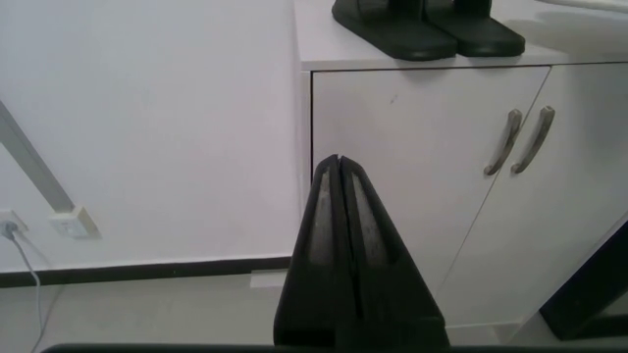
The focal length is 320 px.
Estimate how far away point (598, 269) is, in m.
0.691
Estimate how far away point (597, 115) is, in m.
0.380
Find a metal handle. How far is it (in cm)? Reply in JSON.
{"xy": [513, 126], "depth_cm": 36.1}
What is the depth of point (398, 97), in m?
0.332
